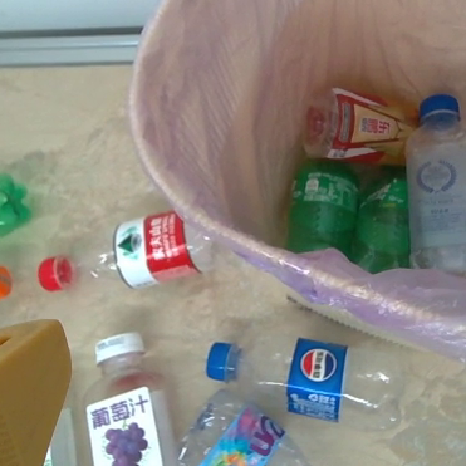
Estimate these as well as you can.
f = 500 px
From the camera's view, which side of the blue-capped bottle at (322, 381) should you push, right or left, to slide it toward the blue cap at (225, 353)? Right.
Suppose the blue cap at (225, 353) is pushed on its right side, camera view. Does it slide toward the blue-capped bottle at (322, 381)? No.
